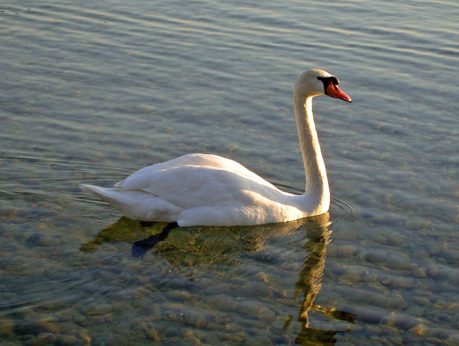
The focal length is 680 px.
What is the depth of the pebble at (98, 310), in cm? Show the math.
Edges: (83, 310), (113, 307)
Real span ≈ 25.1 cm
Apparent span = sqrt((113 - 83)^2 + (310 - 307)^2) = 30 px
Depth = focal length * real span / apparent span = 680 * 25.1 / 30 = 568.9 cm
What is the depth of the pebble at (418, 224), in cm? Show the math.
Edges: (405, 223), (431, 223)
Real span ≈ 29.3 cm
Apparent span = 431 - 405 = 26 px
Depth = focal length * real span / apparent span = 680 * 29.3 / 26 = 766.3 cm
